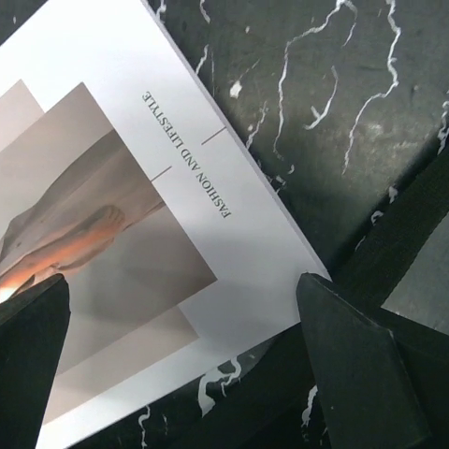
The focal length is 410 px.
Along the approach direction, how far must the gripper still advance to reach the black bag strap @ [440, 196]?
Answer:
about 3.3 cm
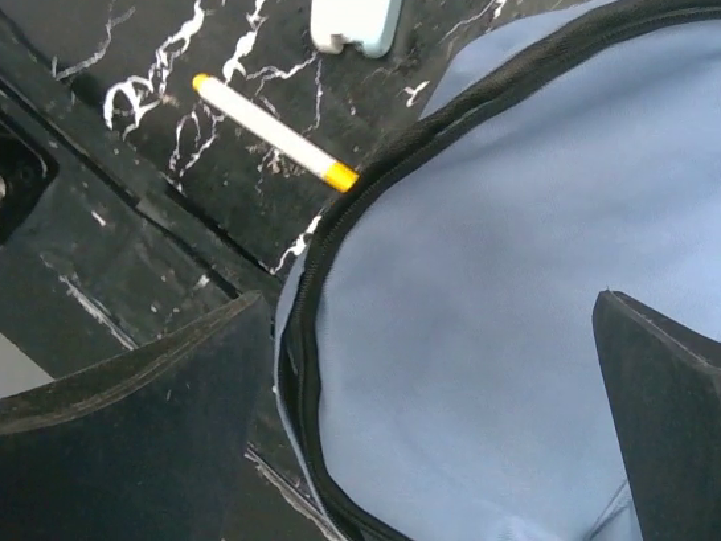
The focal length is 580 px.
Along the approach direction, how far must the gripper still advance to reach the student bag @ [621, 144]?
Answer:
about 7.5 cm
